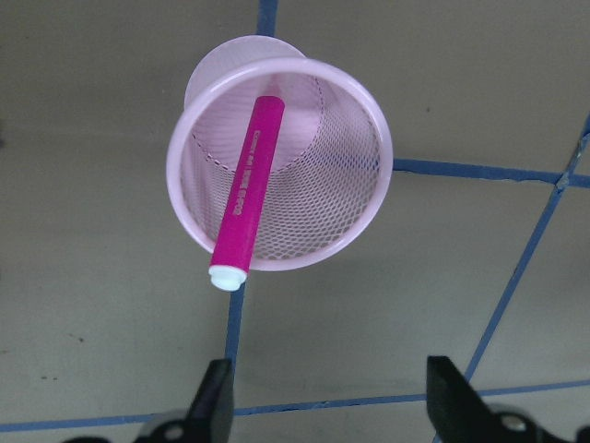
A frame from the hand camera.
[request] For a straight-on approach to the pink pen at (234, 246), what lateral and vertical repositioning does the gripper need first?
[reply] left by 0.036 m, then up by 0.046 m
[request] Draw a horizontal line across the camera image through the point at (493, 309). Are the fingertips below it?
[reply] yes
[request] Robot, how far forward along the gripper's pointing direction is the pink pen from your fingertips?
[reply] approx. 0.015 m
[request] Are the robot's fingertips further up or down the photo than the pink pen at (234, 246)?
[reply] down
